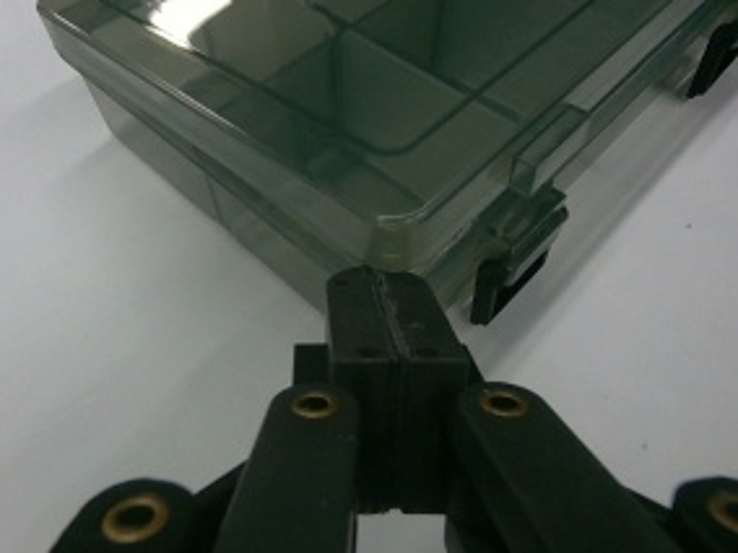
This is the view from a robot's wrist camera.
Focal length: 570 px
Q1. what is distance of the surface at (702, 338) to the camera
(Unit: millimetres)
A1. 152 mm

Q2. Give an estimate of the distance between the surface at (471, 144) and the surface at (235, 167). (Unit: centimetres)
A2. 5.5 cm

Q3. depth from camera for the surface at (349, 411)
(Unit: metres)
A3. 0.067 m

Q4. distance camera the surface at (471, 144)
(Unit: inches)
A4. 4.9 in

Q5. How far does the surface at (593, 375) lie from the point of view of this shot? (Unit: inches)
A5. 5.7 in

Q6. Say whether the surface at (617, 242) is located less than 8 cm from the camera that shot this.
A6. No

